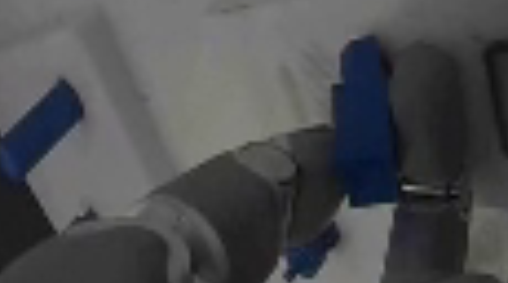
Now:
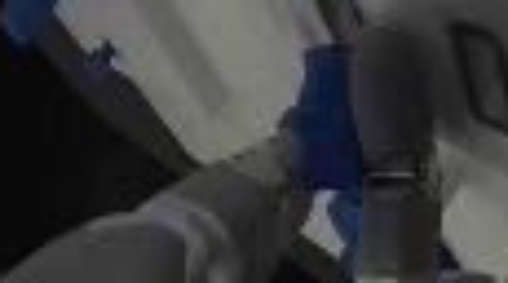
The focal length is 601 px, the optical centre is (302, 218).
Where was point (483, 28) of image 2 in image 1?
out of view
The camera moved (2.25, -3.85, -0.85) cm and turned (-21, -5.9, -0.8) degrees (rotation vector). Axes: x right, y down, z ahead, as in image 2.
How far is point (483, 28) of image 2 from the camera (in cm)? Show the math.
In image 1: out of view, so can't triangulate
Depth by eye ≈ 9.8 cm
